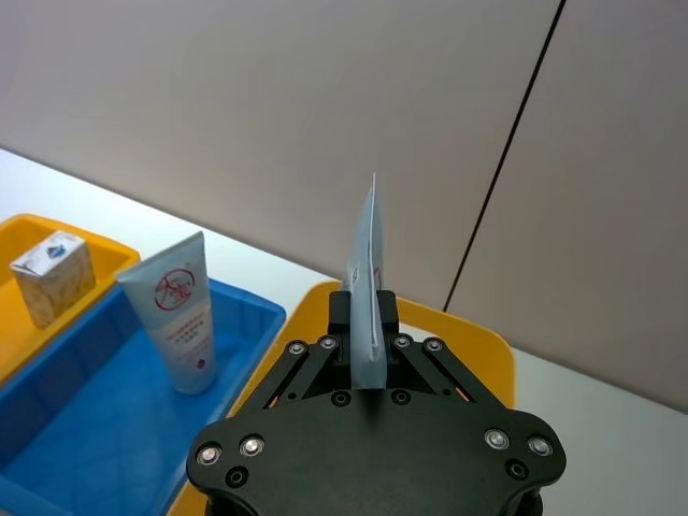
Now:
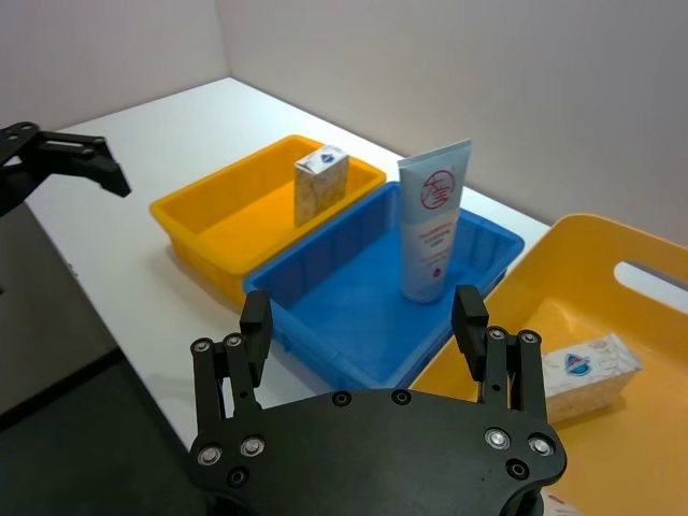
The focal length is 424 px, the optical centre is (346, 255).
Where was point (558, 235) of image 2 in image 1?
[311, 305]
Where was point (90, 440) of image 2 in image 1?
out of view
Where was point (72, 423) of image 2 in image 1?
out of view
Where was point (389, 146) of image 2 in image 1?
[154, 204]
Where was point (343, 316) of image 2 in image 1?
[104, 433]
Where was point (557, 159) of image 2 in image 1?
[310, 217]
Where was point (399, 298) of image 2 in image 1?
[171, 392]
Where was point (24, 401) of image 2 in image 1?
out of view
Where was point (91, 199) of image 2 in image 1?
out of view
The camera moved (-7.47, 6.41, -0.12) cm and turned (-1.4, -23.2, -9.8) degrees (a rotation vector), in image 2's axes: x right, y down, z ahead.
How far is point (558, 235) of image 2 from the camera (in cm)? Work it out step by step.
In image 1: (311, 305)
Lens distortion: small
Without the rotation = (311, 305) rotated by (1.4, 23.2, 9.8) degrees = (479, 305)
Disparity in x = 479 - 558 = -79 px
Pixels from centre = 479 - 346 = 133 px
Depth = (focal length * move right - pixels from centre * move ahead) / disparity = (424 * (-7.47) - 133 * (-0.12)) / (-79) = (-3167.28 - (-15.96)) / (-79) = -3151.32 / (-79) = 39.9 cm
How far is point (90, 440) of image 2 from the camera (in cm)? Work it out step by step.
In image 1: out of view, so can't triangulate
Estimated depth ≈ 102.1 cm
